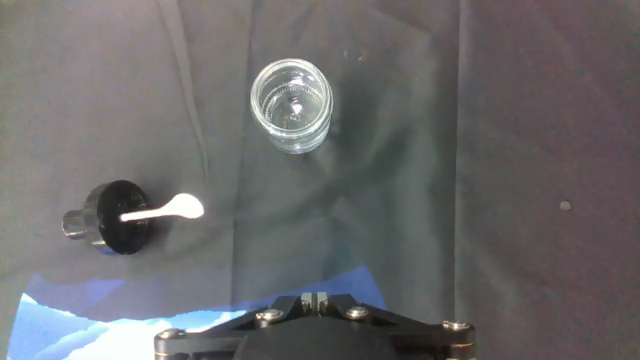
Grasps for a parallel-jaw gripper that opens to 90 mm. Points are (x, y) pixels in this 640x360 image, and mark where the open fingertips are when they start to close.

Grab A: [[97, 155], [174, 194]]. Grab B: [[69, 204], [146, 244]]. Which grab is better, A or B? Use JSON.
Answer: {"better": "B", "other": "misses"}

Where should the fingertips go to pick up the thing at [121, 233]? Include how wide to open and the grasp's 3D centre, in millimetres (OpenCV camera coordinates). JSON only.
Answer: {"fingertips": [[101, 259], [119, 171]], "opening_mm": 76, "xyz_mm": [-179, 34, 383]}

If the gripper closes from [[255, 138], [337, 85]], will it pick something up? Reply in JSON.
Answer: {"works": true}

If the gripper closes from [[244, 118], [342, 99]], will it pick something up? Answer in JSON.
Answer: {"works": true}

